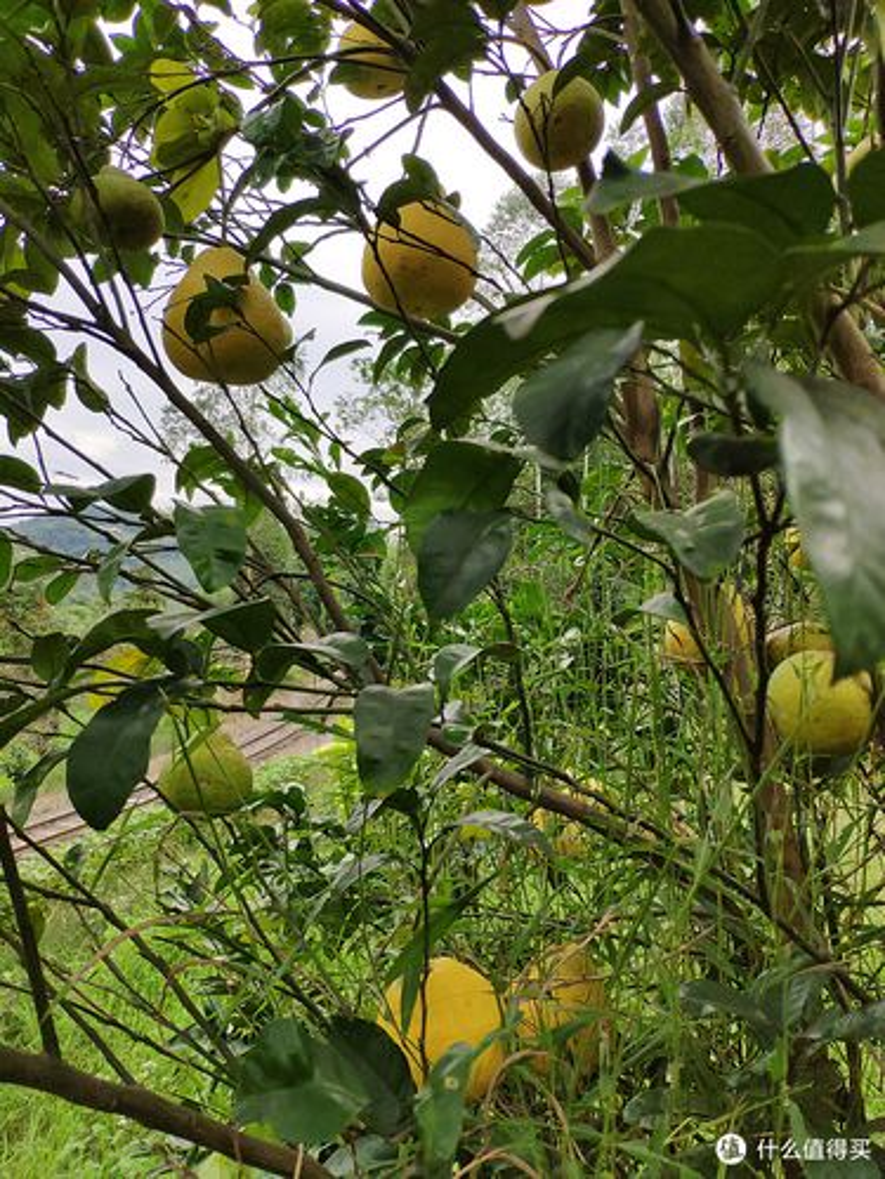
The camera sees the ripe yellow citrus fruit near (562,1005) at a depth of 1.5 m.
Relative to the camera, the yellow pomelo near (447,1022) sits at a depth of 1.5 m.
